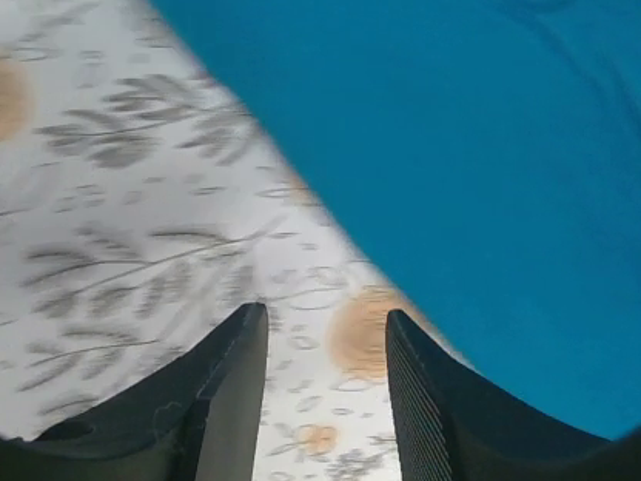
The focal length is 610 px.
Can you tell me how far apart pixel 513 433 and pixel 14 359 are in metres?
0.190

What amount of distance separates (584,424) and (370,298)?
0.394 feet

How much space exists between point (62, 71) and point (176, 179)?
4.7cm

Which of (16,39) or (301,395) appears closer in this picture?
(16,39)

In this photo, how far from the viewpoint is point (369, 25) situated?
0.197 m

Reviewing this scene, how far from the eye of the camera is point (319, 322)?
0.755 feet

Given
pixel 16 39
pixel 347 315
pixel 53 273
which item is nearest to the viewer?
pixel 16 39

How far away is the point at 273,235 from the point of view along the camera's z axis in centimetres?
21.5

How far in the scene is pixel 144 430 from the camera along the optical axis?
0.073 metres

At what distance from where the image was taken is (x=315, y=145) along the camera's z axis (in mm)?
207

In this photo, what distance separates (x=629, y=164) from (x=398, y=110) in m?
0.100

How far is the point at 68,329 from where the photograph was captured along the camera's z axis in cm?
21.0

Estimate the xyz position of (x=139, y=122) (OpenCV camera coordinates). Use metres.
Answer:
(-0.058, -0.038, 0.193)

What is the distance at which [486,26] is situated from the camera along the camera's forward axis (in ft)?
0.666

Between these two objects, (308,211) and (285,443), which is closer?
(308,211)

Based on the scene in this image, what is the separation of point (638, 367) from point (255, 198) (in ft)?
0.608

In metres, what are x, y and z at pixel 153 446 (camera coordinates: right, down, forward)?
(-0.018, 0.022, 0.064)

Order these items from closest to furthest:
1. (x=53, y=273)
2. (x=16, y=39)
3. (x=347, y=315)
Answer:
1. (x=16, y=39)
2. (x=53, y=273)
3. (x=347, y=315)

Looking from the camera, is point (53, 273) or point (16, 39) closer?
point (16, 39)

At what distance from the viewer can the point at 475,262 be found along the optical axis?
0.235 metres

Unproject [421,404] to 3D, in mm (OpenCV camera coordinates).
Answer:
(15, 25, 90)

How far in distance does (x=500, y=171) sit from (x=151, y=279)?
13.2 cm

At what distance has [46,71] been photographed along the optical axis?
0.599 ft
